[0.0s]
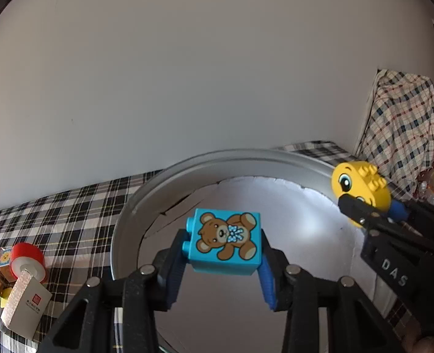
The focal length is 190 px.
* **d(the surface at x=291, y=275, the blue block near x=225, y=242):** 3.6cm
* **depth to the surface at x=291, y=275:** 6.8cm
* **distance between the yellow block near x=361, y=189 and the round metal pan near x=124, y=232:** 20.1cm
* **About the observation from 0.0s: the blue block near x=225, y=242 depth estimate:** 8.9cm
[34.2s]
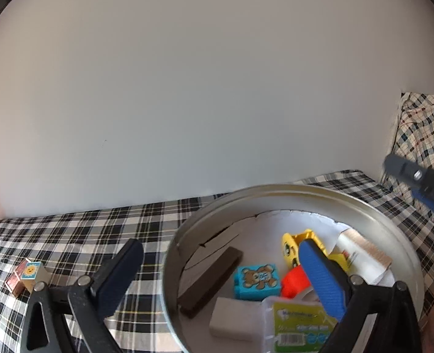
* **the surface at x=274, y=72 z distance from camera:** 29.6cm
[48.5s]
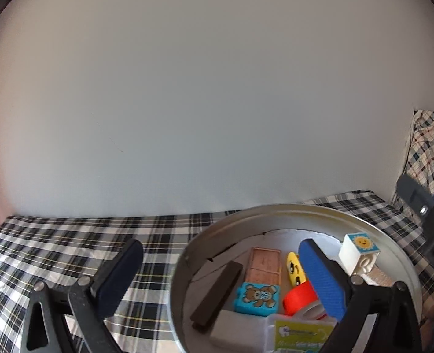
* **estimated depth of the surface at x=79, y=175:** 31.3cm
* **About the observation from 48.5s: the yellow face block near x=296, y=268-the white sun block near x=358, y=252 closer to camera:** the white sun block
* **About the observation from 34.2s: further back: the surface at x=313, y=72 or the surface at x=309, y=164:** the surface at x=309, y=164
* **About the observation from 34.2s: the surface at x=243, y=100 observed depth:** 31.1cm
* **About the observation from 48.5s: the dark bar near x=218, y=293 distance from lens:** 15.4cm
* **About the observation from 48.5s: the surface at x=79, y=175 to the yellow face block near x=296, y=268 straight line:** 41.3cm
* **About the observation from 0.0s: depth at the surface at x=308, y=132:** 43.0cm
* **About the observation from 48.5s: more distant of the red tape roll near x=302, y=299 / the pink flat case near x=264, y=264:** the pink flat case
